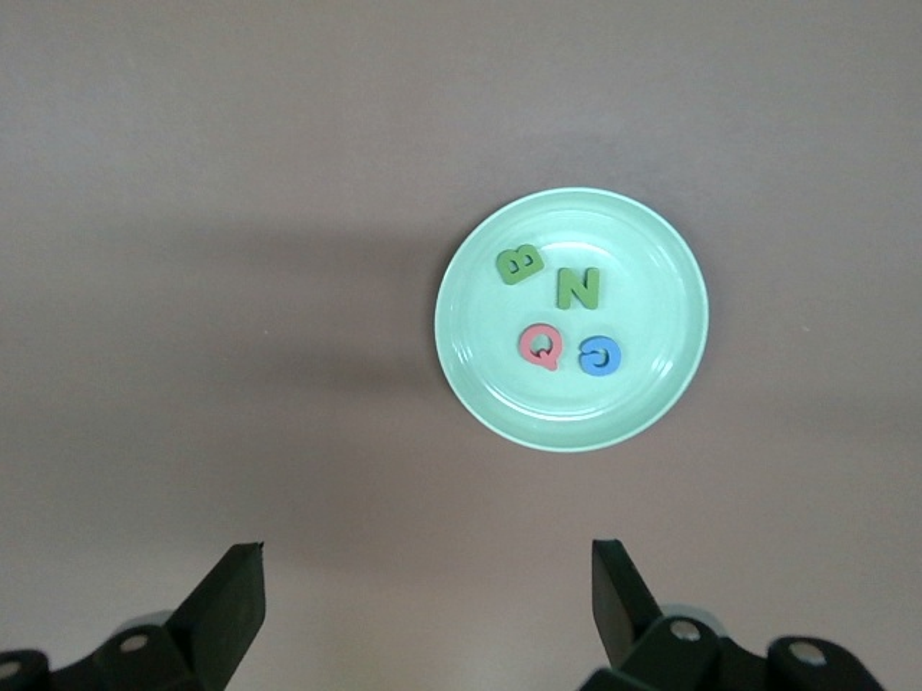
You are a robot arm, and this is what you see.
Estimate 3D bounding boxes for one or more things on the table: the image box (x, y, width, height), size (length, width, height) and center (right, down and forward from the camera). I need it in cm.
mint green plate: [435, 189, 274, 263]; [19.1, 19.0, 2.1]; [8.1, -1.6, 41.7] cm

